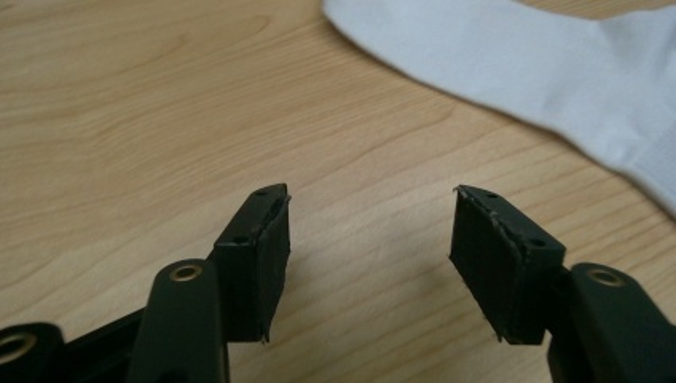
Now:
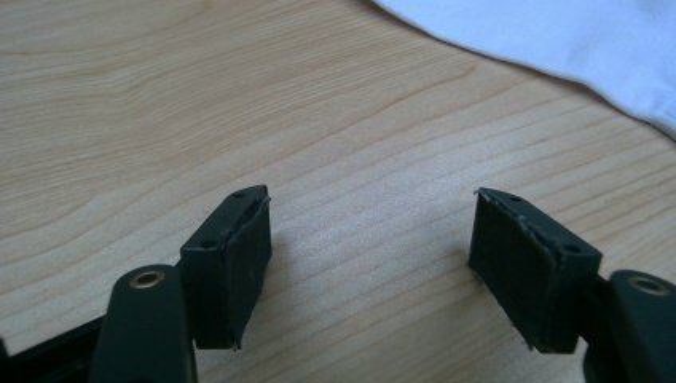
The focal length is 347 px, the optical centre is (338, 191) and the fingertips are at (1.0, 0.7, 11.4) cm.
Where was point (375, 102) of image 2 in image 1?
[350, 150]
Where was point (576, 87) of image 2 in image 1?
[549, 134]
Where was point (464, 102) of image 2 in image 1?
[440, 150]
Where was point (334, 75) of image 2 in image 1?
[310, 120]
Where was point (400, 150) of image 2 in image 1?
[377, 202]
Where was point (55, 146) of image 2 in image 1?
[18, 198]
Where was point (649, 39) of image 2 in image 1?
[621, 86]
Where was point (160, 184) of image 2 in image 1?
[127, 241]
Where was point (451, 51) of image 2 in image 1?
[429, 94]
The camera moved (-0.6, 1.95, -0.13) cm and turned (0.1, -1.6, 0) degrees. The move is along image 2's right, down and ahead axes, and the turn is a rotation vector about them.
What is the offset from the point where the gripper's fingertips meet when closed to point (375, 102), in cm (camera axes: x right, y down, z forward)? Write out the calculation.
Same point in image 1: (350, 150)
Lens distortion: small
Without the rotation = (350, 150) rotated by (-0.1, 1.6, 0) degrees = (360, 151)
Shift in y = 151 - 102 = 49 px
Pixels from centre = 151 - 191 = -40 px
Depth = (focal length × move down - pixels from centre × move ahead) / shift = (347 × 1.95 - (-40) × (-0.13)) / 49 = (676.65 - 5.2) / 49 = 671.45 / 49 = 13.7 cm
Right of the camera = (x - centre x) × depth / focal length = (375 - 338) × 13.7 / 347 = 1.5 cm
Down from the camera = (y - centre y) × depth / focal length = (102 - 191) × 13.7 / 347 = -3.5 cm
Offset = (right, down, depth) - fingertips = (1.5, -3.5, 13.7) - (1.0, 0.7, 11.4) = (0.5, -4.2, 2.3) cm
Between the fingers? no
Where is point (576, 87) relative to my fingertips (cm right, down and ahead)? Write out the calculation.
Same point in image 1: (549, 134)
Lens distortion: small
Without the rotation = (549, 134) rotated by (-0.1, 1.6, 0) degrees = (562, 134)
Shift in y = 134 - 87 = 47 px
Pixels from centre = 134 - 191 = -57 px
Depth = (focal length × move down - pixels from centre × move ahead) / shift = (347 × 1.95 - (-57) × (-0.13)) / 47 = (676.65 - 7.41) / 47 = 669.24 / 47 = 14.2 cm
Right of the camera = (x - centre x) × depth / focal length = (576 - 338) × 14.2 / 347 = 9.7 cm
Down from the camera = (y - centre y) × depth / focal length = (87 - 191) × 14.2 / 347 = -4.3 cm
Offset = (right, down, depth) - fingertips = (9.7, -4.3, 14.2) - (1.0, 0.7, 11.4) = (8.7, -5.0, 2.8) cm
Between the fingers? no
